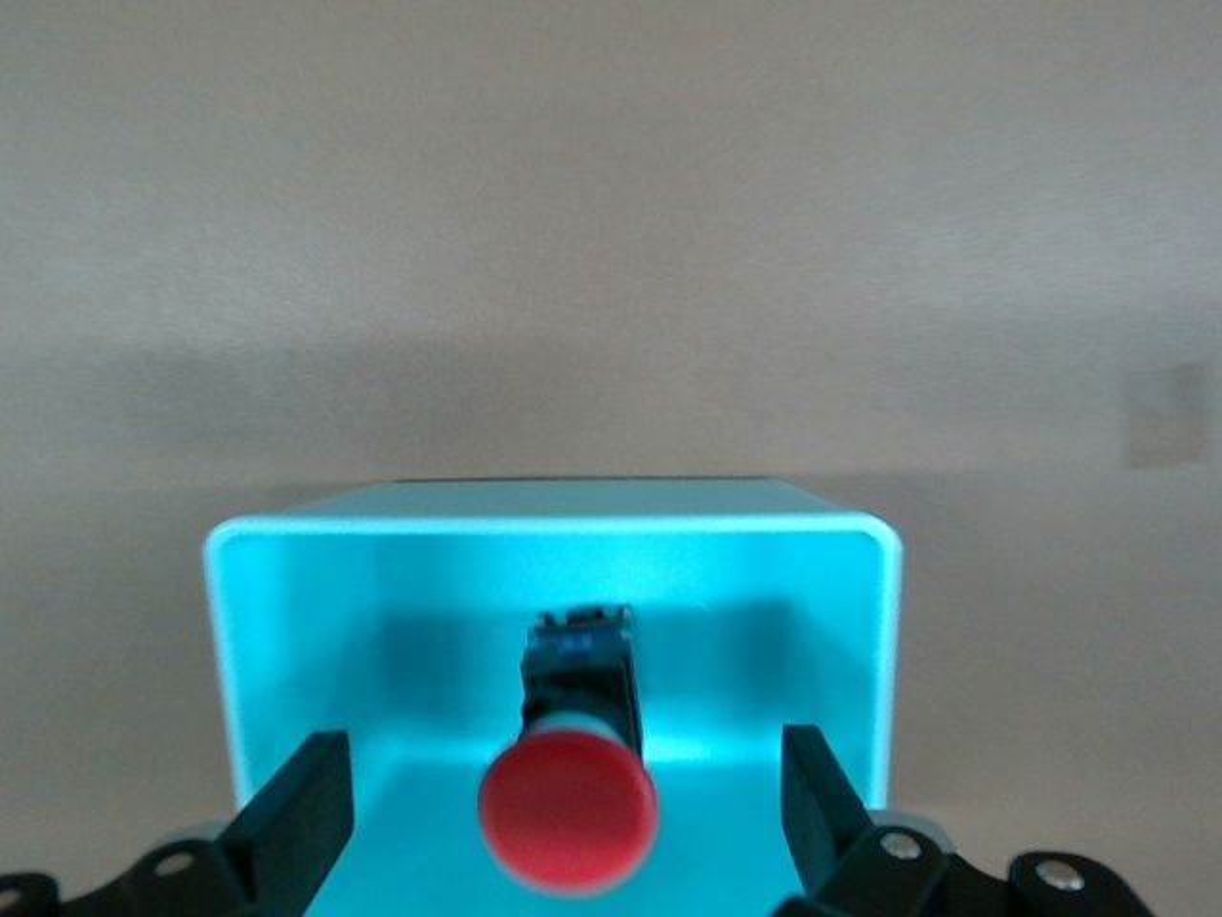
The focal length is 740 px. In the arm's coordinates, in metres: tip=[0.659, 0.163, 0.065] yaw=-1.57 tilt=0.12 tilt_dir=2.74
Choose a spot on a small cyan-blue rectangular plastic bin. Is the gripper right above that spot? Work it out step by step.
Small cyan-blue rectangular plastic bin: at (862, 575)
Where the gripper would land: (570, 746)
Error right in the picture ≈ 0.064 m
Error up in the picture ≈ 0.036 m
Picture right, in the arm's axes = (cos(yaw), sin(yaw)) = (cos(-1.57), sin(-1.57)) = (0.001, -1.000)
Picture up, in the arm's axes = (-sin(yaw), cos(yaw)) = (1.000, 0.001)
Move = error right × picture right + error up × picture up = 0.064 × (0.001, -1.000) + 0.036 × (1.000, 0.001) = (0.036, -0.064) m
Target = tip + move = (0.659, 0.163) + (0.036, -0.064) = (0.695, 0.099) m
Length of the move = √(0.036² + (-0.064)²) = 0.073 m
Lined up (within 0.02 m)? 0.073 ≥ 0.02, so no
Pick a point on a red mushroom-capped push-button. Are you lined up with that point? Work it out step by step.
Red mushroom-capped push-button: at (568, 812)
Where the gripper would land: (570, 746)
Error right in the picture ≈ 0.000 m
Error up in the picture ≈ -0.007 m
Picture right, in the arm's axes = (cos(yaw), sin(yaw)) = (cos(-1.57), sin(-1.57)) = (0.001, -1.000)
Picture up, in the arm's axes = (-sin(yaw), cos(yaw)) = (1.000, 0.001)
Move = error right × picture right + error up × picture up = 0.000 × (0.001, -1.000) + (-0.007) × (1.000, 0.001) = (-0.007, 0.000) m
Target = tip + move = (0.659, 0.163) + (-0.007, 0.000) = (0.652, 0.163) m
Length of the move = √((-0.007)² + 0.000²) = 0.007 m
Lined up (within 0.02 m)? 0.007 < 0.02, so yes
